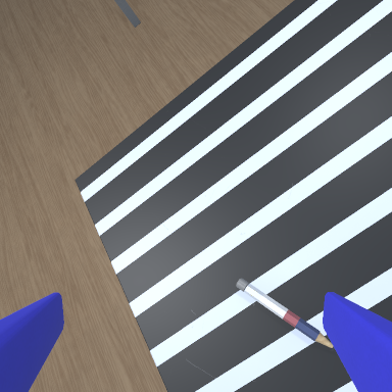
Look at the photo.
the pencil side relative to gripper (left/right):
right
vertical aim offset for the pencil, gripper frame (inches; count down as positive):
4.0
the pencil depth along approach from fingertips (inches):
6.0
